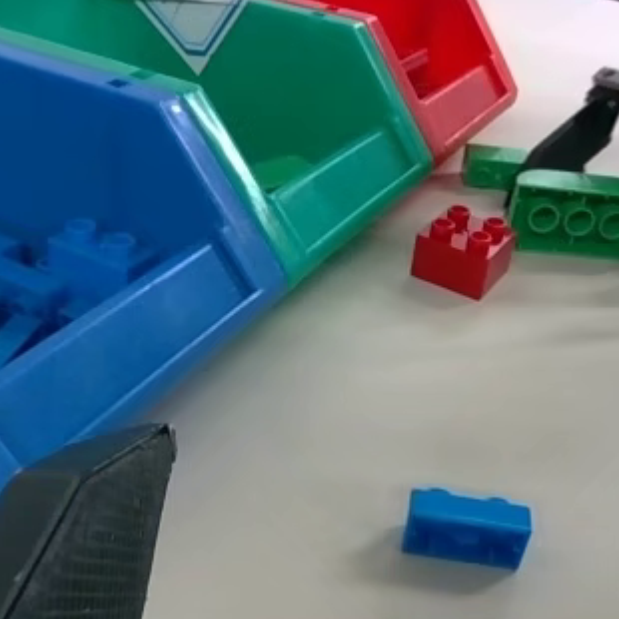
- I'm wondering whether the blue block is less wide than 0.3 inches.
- No
